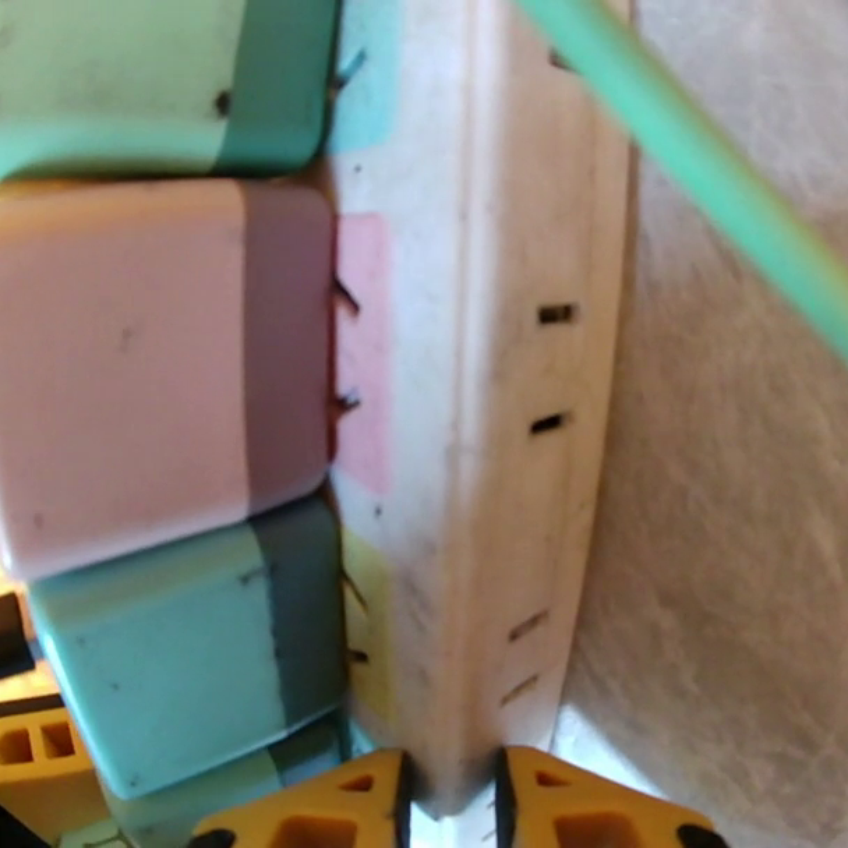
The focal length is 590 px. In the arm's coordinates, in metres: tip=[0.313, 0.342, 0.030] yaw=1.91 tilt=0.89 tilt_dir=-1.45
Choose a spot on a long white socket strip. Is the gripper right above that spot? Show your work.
Long white socket strip: pixel (483, 222)
Spot straight below the gripper: (467, 747)
Offset right in the image ≈ 0.010 m
Offset up in the image ≈ 0.079 m
Image right, in the arm's axes = (cos(yaw), sin(yaw)) = (cos(1.91), sin(1.91)) = (-0.333, 0.943)
Image up, in the arm's axes = (-sin(yaw), cos(yaw)) = (-0.943, -0.333)
Move = offset right · image right + offset up · image up = 0.010 · (-0.333, 0.943) + 0.079 · (-0.943, -0.333) = (-0.078, -0.017) m
Target = tip + move = (0.313, 0.342) + (-0.078, -0.017) = (0.235, 0.325) m
Length of the move = √((-0.078)² + (-0.017)²) = 0.080 m
Lined up (within 0.02 m)? 0.080 ≥ 0.02, so no
